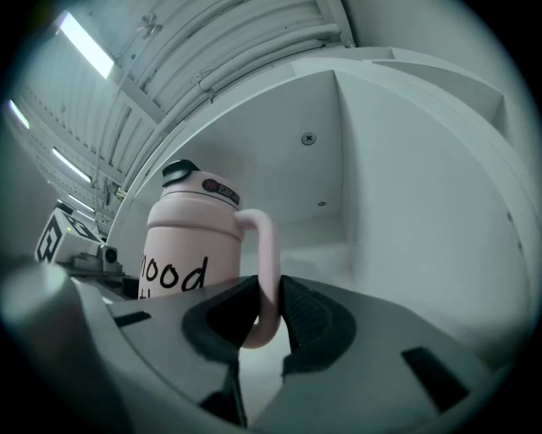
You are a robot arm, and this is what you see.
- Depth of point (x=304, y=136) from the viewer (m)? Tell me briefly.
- I'd estimate 0.107 m.
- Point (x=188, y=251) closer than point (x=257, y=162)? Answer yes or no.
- yes
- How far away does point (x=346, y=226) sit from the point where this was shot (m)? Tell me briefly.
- Somewhere near 0.193 m.
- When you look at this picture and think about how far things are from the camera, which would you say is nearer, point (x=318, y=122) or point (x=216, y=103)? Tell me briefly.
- Should be point (x=318, y=122).
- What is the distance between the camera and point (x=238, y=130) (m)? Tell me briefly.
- I'd say 0.103 m.
